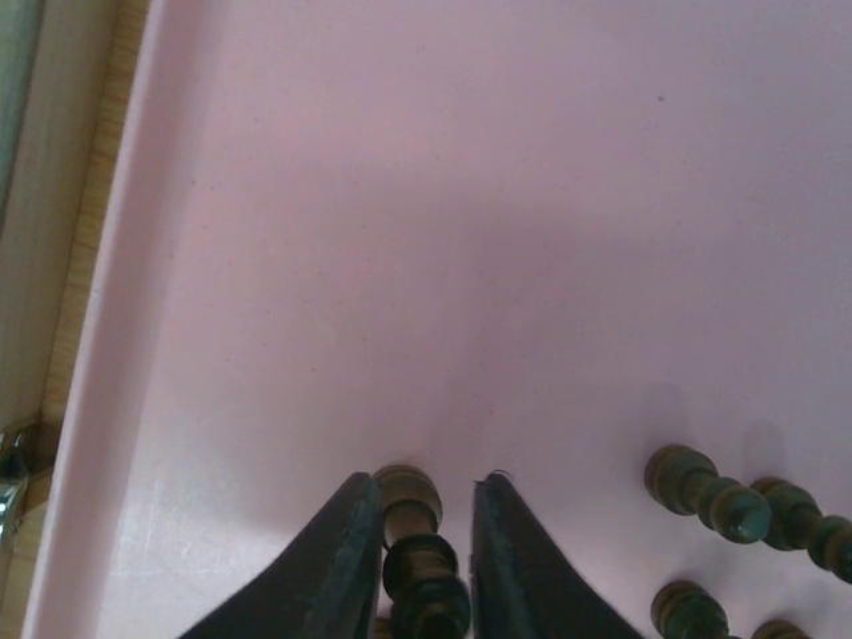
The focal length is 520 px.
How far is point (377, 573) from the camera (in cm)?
7.7
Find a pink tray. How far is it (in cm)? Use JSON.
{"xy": [462, 240], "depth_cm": 11.7}
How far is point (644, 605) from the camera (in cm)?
12.7
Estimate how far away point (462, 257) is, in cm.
11.8
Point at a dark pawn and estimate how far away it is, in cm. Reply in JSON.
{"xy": [682, 478], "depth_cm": 11.6}
